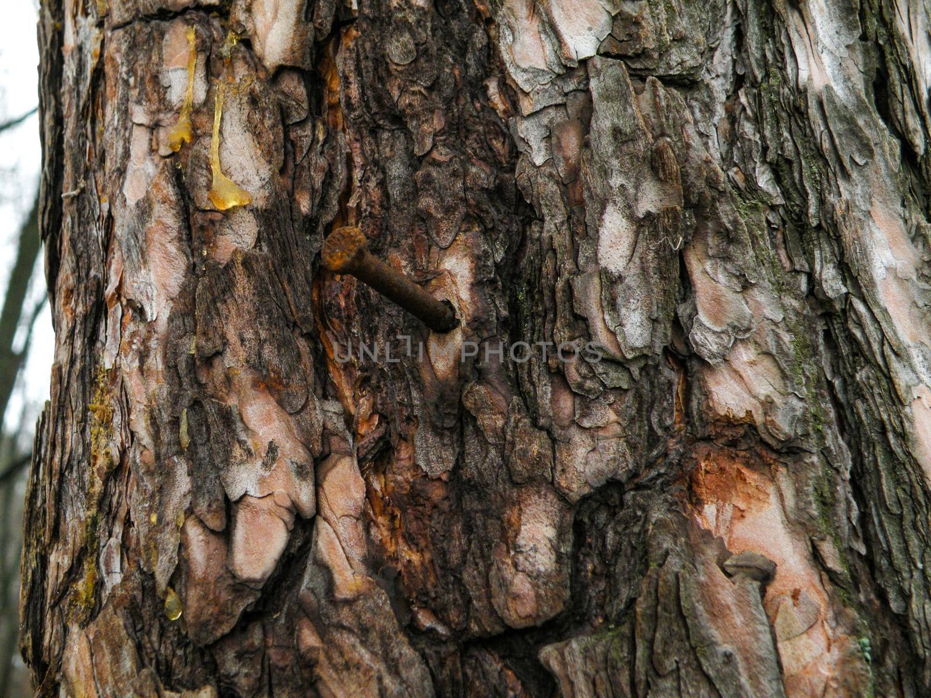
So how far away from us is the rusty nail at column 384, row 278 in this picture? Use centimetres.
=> 23 cm
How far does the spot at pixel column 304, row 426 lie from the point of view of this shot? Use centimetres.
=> 26 cm
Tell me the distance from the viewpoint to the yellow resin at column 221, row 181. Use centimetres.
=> 27 cm
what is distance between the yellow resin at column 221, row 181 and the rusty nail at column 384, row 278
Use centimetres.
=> 7 cm
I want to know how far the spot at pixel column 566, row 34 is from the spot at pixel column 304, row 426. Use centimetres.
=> 12 cm
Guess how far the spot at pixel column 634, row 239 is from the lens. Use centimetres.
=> 25 cm
